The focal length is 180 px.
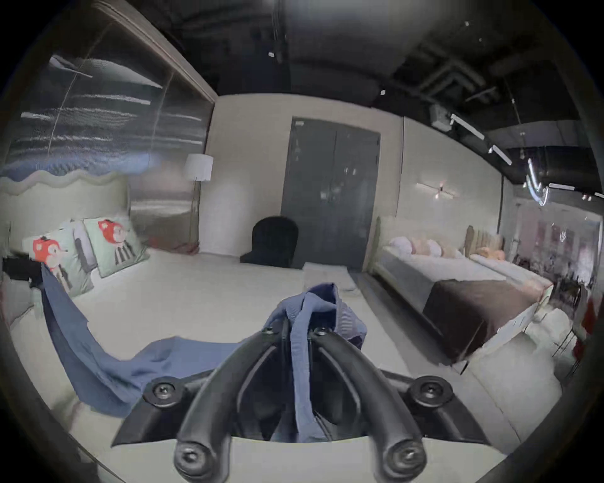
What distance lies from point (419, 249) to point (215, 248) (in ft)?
10.132

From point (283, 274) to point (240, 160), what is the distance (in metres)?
2.140

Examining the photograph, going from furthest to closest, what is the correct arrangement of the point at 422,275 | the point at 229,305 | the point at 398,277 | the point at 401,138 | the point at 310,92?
1. the point at 401,138
2. the point at 310,92
3. the point at 398,277
4. the point at 422,275
5. the point at 229,305

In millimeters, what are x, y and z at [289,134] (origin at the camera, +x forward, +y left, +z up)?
(2397, 194, 1640)

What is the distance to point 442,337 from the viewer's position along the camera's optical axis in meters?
1.029

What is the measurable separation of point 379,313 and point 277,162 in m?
2.392

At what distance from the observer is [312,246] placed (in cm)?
278.9

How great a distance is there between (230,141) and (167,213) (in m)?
1.449

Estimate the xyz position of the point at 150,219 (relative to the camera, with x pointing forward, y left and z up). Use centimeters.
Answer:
(150.4, 168.1, 24.9)

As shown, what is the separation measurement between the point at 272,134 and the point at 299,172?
75.0cm

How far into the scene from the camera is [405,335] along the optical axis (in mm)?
1244

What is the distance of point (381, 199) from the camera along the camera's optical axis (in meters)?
2.657

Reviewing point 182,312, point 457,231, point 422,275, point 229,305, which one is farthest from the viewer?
point 457,231

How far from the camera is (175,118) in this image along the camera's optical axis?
4.867ft

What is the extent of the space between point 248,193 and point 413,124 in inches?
123.31

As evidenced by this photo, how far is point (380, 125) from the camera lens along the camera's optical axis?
2.377m

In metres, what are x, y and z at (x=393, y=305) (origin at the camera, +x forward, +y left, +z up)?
(1.780, -1.040, -0.719)

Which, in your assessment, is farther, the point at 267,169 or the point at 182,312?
the point at 267,169

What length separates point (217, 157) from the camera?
240.5cm

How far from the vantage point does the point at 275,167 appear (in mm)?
2503

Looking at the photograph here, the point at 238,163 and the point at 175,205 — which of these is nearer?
the point at 175,205

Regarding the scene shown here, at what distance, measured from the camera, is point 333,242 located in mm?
2796

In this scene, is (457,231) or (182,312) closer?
(182,312)
